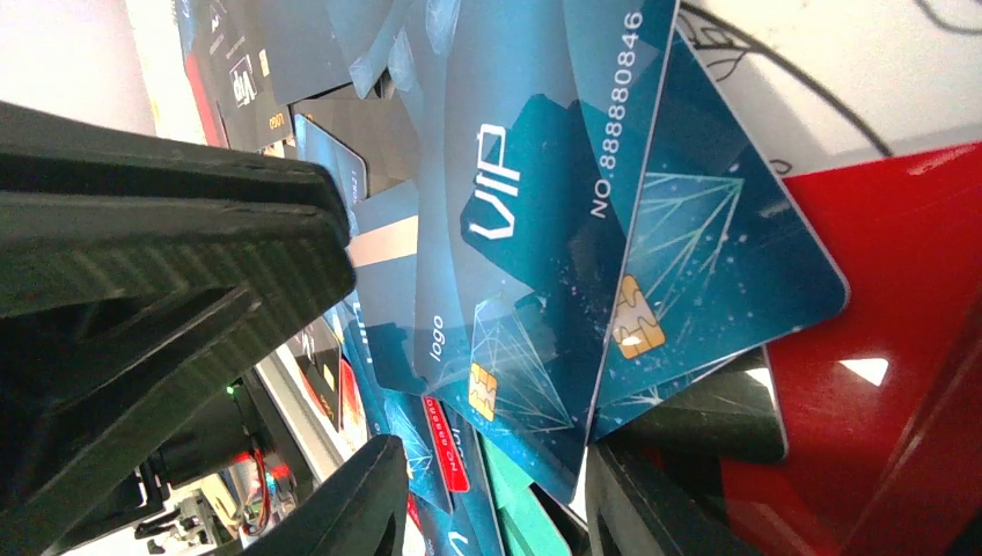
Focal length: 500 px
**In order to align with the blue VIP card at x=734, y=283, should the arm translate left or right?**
I'm going with right.

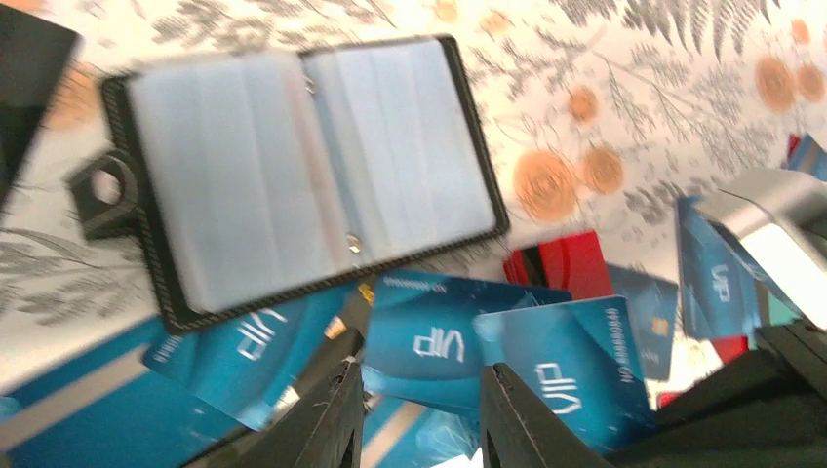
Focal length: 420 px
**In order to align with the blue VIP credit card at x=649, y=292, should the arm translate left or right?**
I'm going with right.

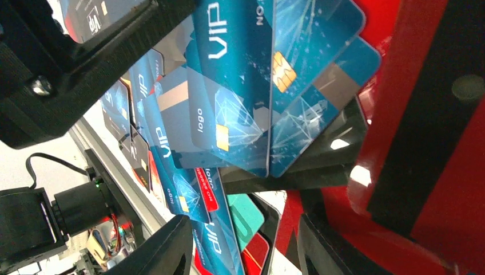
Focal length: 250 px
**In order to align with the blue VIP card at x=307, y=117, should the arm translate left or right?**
I'm going with right.

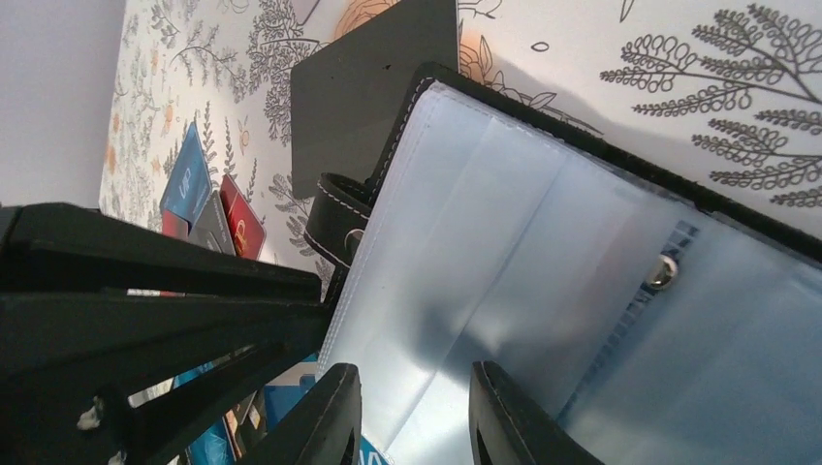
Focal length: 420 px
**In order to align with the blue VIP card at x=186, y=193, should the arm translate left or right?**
I'm going with left.

